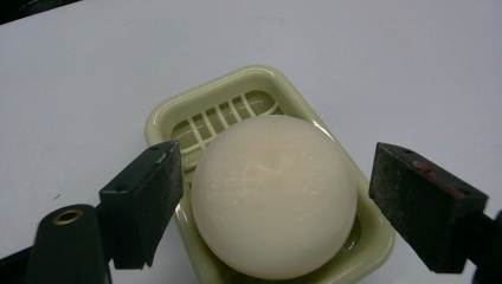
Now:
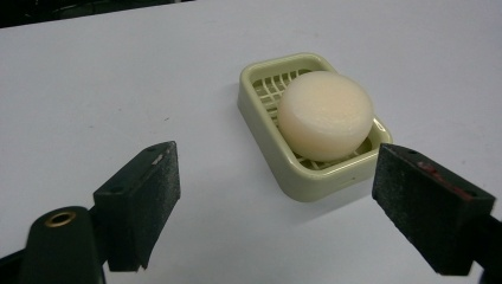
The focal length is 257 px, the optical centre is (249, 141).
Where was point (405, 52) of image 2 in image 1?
[413, 30]
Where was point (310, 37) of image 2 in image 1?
[274, 24]
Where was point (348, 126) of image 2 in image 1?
[308, 236]
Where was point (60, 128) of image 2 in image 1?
out of view
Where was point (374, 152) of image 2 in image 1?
[363, 257]
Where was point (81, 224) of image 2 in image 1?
on the gripper
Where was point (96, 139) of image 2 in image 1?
out of view
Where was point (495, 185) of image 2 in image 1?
out of view
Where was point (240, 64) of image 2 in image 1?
[170, 84]
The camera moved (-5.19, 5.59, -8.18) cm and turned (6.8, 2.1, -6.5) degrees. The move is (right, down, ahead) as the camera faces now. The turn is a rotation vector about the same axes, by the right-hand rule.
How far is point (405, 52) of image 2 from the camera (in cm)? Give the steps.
Same point in image 1: (413, 30)
Lens distortion: small
With the camera's turn undone = (413, 30) rotated by (-6.8, -2.1, 6.5) degrees = (403, 84)
Parallax in y = 84 - 52 = 32 px
Pixels from centre = 84 - 141 = -57 px
Depth = (focal length * move down - pixels from centre * move ahead) / parallax = (257 * 5.59 - (-57) * (-8.18)) / 32 = (1436.63 - 466.26) / 32 = 970.37 / 32 = 30.3 cm
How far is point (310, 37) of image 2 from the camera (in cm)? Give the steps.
Same point in image 1: (274, 24)
Lens distortion: small
With the camera's turn undone = (274, 24) rotated by (-6.8, -2.1, 6.5) degrees = (274, 62)
Parallax in x = 274 - 310 = -36 px
Pixels from centre = 274 - 249 = 25 px
Depth = (focal length * move right - pixels from centre * move ahead) / parallax = (257 * (-5.19) - 25 * (-8.18)) / (-36) = (-1333.83 - (-204.5)) / (-36) = -1129.33 / (-36) = 31.4 cm
